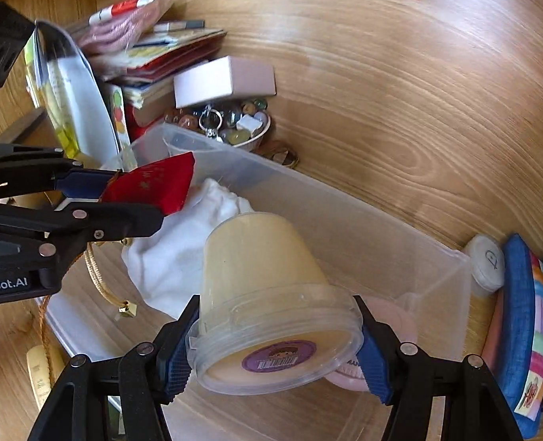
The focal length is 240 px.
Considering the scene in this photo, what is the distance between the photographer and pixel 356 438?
0.361 ft

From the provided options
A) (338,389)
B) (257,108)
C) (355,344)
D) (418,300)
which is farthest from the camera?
(257,108)

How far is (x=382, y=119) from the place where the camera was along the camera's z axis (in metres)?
0.196

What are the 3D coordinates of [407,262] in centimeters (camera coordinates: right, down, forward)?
(9.2, 2.7, 14.5)

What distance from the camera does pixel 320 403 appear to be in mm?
128

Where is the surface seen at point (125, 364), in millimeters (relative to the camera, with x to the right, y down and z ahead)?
(-49, 46, 60)

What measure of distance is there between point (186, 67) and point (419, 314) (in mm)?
299

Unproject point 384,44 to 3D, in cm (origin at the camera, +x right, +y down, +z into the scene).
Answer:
(9.2, -14.8, 14.8)

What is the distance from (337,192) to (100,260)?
0.204 meters

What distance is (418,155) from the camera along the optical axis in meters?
0.197

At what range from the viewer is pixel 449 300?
0.373 ft

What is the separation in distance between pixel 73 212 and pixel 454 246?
0.322 metres

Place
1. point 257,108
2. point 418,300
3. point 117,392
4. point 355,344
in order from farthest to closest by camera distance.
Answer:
point 257,108
point 418,300
point 355,344
point 117,392

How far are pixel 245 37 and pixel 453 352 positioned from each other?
0.993ft

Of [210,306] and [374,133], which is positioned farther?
[374,133]

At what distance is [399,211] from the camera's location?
243 millimetres

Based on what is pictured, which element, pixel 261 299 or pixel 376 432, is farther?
pixel 376 432

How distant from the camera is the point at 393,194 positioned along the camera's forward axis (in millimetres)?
239

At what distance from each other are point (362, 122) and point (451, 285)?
0.163m

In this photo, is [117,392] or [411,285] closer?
[117,392]

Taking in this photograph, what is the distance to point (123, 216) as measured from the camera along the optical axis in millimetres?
101

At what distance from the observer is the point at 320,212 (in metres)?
0.158

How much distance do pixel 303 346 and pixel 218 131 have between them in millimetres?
190
